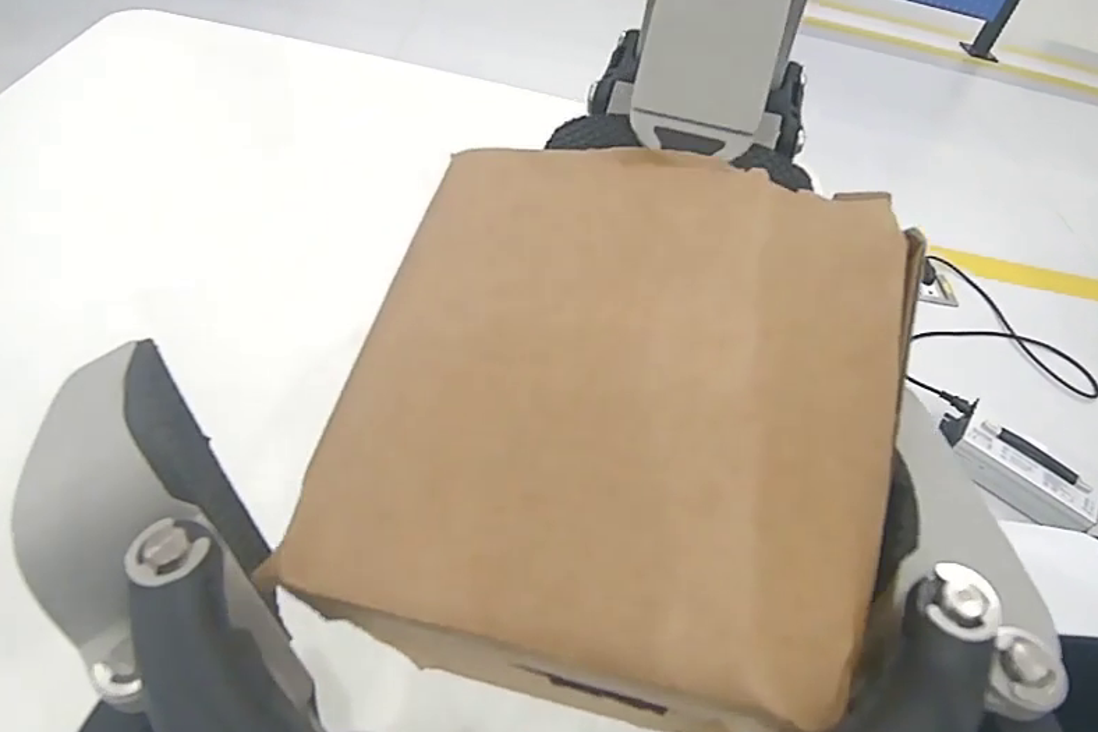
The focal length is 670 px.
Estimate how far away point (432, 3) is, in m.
2.19
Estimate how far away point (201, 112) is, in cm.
44.7
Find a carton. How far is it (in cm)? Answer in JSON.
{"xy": [611, 448], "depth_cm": 8.8}
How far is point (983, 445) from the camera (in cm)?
114.3
